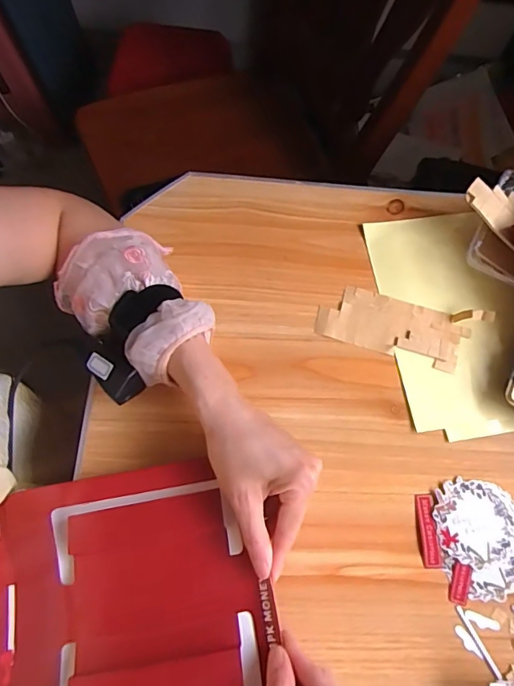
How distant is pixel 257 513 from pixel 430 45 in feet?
2.009

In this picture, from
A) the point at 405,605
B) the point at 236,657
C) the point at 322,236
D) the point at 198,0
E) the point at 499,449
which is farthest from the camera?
the point at 198,0

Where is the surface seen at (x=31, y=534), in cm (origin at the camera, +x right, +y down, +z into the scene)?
(-19.4, 16.5, 40.1)

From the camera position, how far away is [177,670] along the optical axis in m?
0.329

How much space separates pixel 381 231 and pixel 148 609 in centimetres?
41.5

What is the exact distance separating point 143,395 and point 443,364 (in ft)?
0.942

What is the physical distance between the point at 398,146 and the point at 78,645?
1122 mm

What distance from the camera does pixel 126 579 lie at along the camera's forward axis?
367 millimetres

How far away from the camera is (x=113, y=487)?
376mm

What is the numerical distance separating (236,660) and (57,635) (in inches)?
6.45

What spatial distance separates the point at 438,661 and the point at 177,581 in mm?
216

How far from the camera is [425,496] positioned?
0.409 metres

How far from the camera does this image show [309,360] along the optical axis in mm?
446

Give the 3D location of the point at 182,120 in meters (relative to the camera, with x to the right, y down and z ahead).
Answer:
(-0.155, -0.463, 0.968)

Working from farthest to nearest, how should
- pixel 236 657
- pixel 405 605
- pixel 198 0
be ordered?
pixel 198 0
pixel 405 605
pixel 236 657

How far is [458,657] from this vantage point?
369 mm

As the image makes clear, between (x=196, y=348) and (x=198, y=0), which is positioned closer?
(x=196, y=348)

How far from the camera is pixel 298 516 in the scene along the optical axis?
1.112 feet

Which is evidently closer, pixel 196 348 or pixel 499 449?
pixel 196 348

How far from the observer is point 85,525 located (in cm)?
37.5

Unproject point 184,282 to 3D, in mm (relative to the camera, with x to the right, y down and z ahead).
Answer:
(-73, -60, 465)

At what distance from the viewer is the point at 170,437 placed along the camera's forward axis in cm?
41.6
